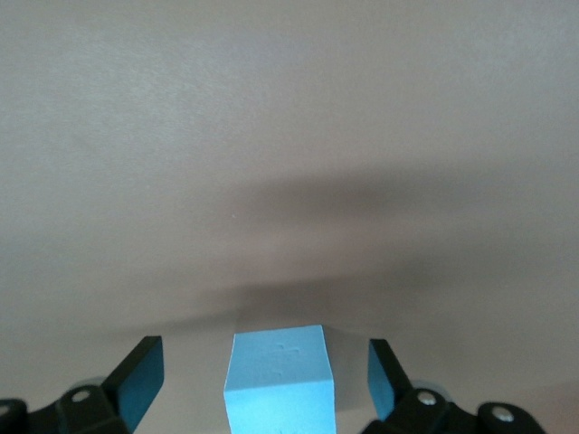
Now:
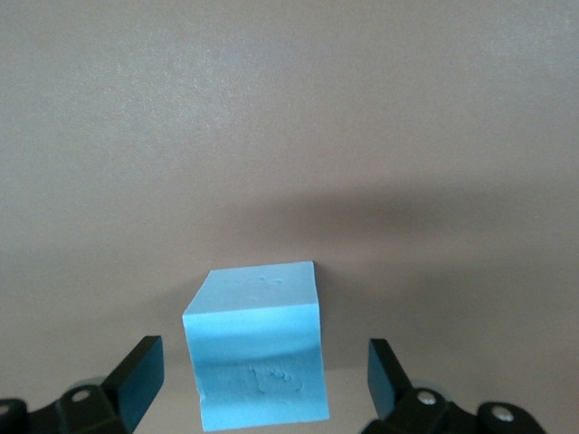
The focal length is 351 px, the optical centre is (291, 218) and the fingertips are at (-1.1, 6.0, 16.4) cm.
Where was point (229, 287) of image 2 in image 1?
[255, 356]
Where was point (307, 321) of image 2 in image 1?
[324, 396]
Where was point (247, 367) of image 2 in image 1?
[276, 431]
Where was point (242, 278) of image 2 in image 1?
[265, 346]
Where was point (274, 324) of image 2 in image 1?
[298, 398]
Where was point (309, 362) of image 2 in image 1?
[326, 425]
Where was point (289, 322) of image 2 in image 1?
[311, 397]
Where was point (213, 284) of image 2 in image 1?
[241, 353]
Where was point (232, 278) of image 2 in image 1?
[256, 344]
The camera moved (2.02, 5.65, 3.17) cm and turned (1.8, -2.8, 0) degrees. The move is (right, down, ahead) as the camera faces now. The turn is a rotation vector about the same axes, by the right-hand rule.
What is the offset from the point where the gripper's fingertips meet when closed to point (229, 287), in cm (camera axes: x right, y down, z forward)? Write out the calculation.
In image 1: (255, 356)
Lens distortion: small
Without the rotation = (255, 356) rotated by (-1.8, 2.8, 0) degrees = (272, 368)
Disparity in y = 368 − 287 = 81 px
Pixels from centre = 368 − 218 = 150 px
Depth = (focal length × move down − pixels from centre × move ahead) ÷ disparity = (351 × 5.65 − 150 × 3.17) ÷ 81 = (1983.15 − 475.5) ÷ 81 = 1507.65 ÷ 81 = 18.6 cm
Right of the camera = (x − centre x) × depth ÷ focal length = (229 − 291) × 18.6 ÷ 351 = -3.3 cm
Down from the camera = (y − centre y) × depth ÷ focal length = (287 − 218) × 18.6 ÷ 351 = 3.7 cm
Offset = (right, down, depth) − fingertips = (-3.3, 3.7, 18.6) − (-1.1, 6.0, 16.4) = (-2.2, -2.3, 2.2) cm
Would the fingertips close on that exact spot? no
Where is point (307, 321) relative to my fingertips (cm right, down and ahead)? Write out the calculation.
In image 1: (324, 396)
Lens distortion: small
Without the rotation = (324, 396) rotated by (-1.8, 2.8, 0) degrees = (342, 411)
Disparity in y = 411 − 321 = 90 px
Pixels from centre = 411 − 218 = 193 px
Depth = (focal length × move down − pixels from centre × move ahead) ÷ disparity = (351 × 5.65 − 193 × 3.17) ÷ 90 = (1983.15 − 611.81) ÷ 90 = 1371.34 ÷ 90 = 15.2 cm
Right of the camera = (x − centre x) × depth ÷ focal length = (307 − 291) × 15.2 ÷ 351 = 0.7 cm
Down from the camera = (y − centre y) × depth ÷ focal length = (321 − 218) × 15.2 ÷ 351 = 4.5 cm
Offset = (right, down, depth) − fingertips = (0.7, 4.5, 15.2) − (-1.1, 6.0, 16.4) = (1.8, -1.5, -1.2) cm
Would the fingertips close on that exact spot? maybe
